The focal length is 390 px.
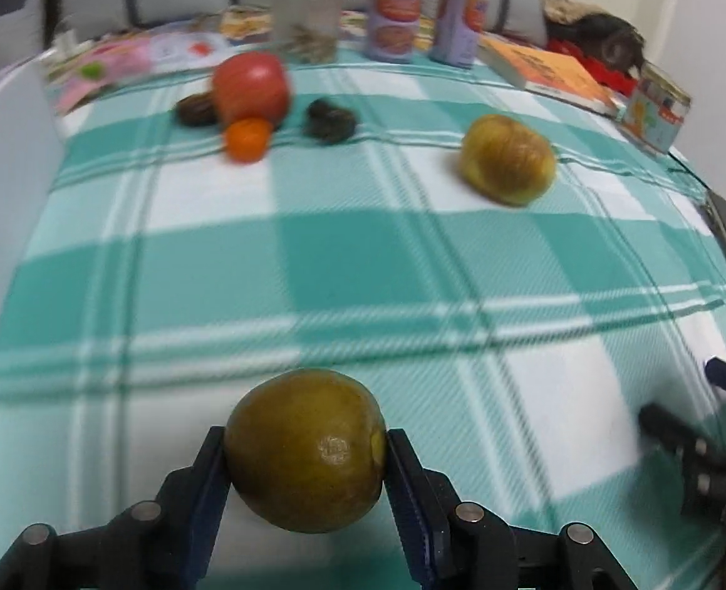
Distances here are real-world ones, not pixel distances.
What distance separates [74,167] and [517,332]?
333mm

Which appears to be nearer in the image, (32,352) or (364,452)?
(364,452)

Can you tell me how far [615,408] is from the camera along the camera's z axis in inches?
6.61

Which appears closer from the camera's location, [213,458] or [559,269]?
[213,458]

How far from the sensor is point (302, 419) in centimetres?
8.8

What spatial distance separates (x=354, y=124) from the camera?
0.265 metres

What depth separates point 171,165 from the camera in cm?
23.9

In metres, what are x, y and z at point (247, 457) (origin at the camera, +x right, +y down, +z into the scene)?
(-0.028, 0.040, 0.087)

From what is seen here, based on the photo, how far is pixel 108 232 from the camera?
193 mm

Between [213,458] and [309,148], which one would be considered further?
[309,148]

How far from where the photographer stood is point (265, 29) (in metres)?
0.752

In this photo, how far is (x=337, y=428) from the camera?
8.9cm

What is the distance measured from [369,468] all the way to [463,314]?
0.114 metres

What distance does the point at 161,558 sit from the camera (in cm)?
5.3

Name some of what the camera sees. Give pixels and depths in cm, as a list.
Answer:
- brownish-green round fruit (307, 448): 8.5 cm
- green checked cloth (371, 275): 19.4 cm

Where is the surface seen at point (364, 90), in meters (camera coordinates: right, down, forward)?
(0.008, -0.202, 0.345)

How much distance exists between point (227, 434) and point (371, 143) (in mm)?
241

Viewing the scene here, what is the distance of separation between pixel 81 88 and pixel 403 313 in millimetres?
408
